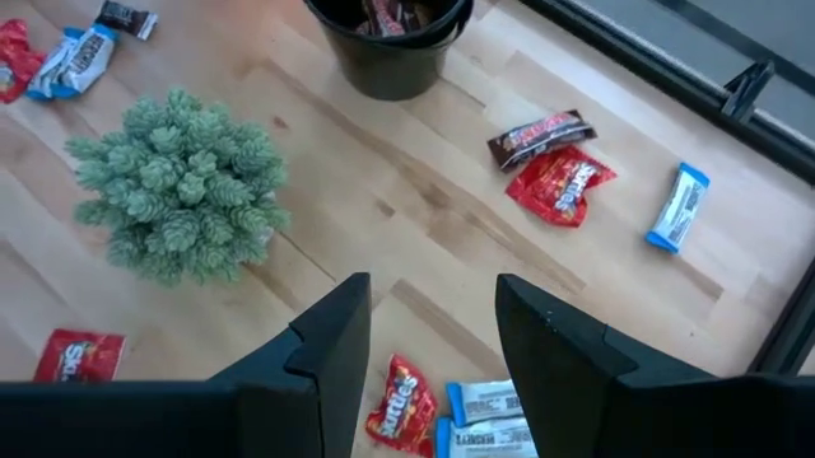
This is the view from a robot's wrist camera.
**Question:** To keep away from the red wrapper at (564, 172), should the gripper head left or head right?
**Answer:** left

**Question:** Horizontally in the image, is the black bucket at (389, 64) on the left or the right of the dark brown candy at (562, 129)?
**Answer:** left

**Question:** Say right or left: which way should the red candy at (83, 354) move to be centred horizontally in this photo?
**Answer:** right

